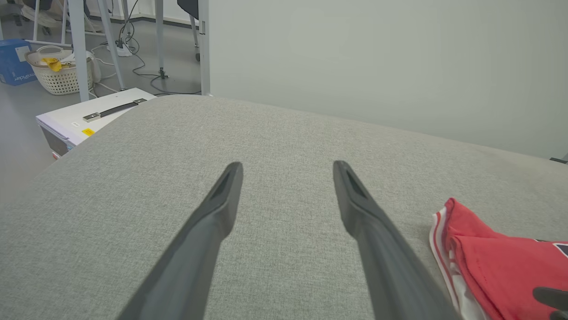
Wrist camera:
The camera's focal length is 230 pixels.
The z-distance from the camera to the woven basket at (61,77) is 90.3 centimeters.
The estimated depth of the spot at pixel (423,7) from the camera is 46.9 centimeters.
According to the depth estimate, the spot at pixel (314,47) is 53.7 centimeters from the camera.
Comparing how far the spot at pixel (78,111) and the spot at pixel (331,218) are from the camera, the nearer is the spot at pixel (331,218).
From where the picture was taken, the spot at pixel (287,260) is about 20.0 centimeters away.
